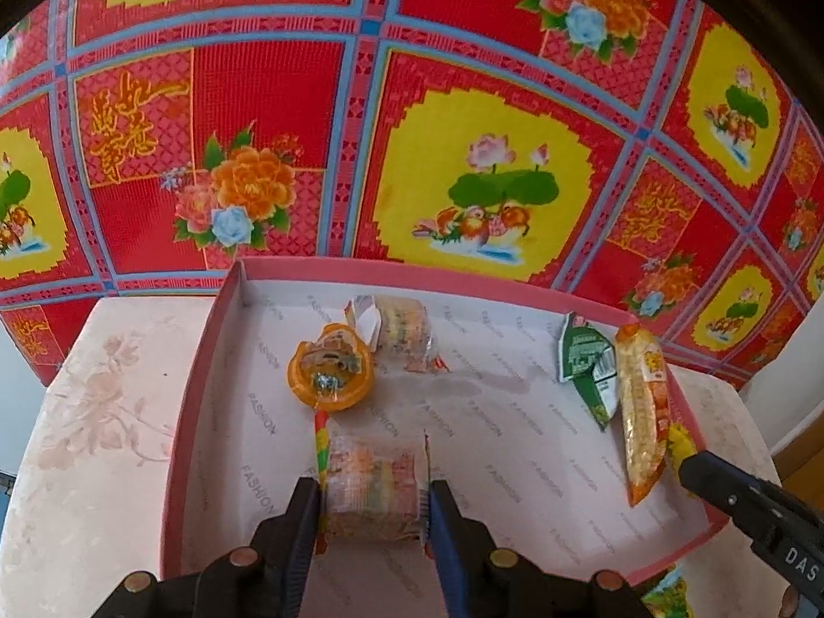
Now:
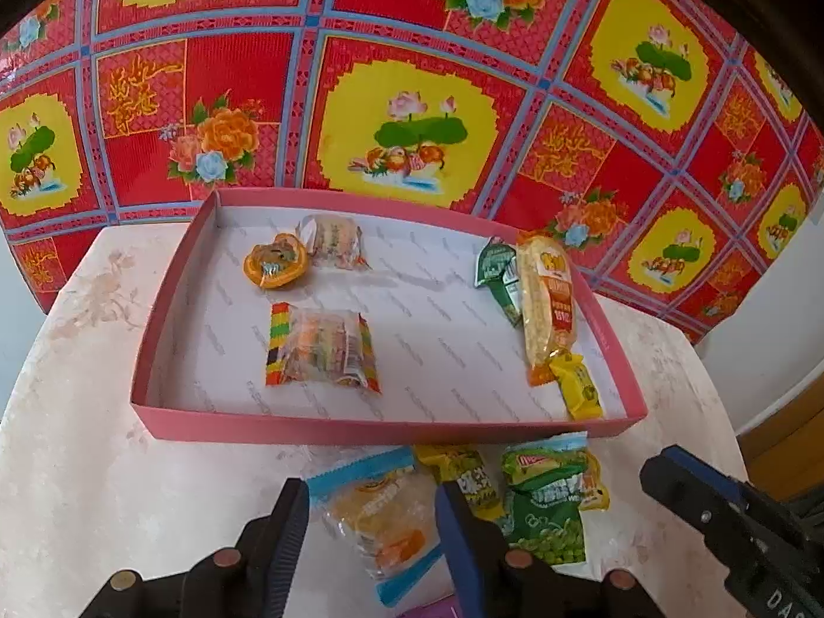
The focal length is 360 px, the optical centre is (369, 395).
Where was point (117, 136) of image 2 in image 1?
[106, 185]
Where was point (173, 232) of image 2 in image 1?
[186, 311]
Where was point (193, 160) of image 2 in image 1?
[208, 218]
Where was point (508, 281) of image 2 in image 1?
[599, 378]
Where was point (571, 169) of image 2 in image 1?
[657, 233]
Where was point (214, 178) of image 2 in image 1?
[236, 241]
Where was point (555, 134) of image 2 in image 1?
[647, 193]
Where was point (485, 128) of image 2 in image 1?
[578, 186]
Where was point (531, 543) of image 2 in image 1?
out of view
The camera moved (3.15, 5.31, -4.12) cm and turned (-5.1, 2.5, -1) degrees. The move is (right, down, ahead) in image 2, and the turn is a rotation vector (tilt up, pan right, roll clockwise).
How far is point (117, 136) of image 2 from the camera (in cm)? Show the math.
In image 1: (106, 185)
Lens distortion: too large to triangulate
Depth by eye ≈ 15.1 cm
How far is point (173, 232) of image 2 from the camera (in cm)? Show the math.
In image 1: (186, 311)
Lens distortion: too large to triangulate
Depth by eye ≈ 21.6 cm
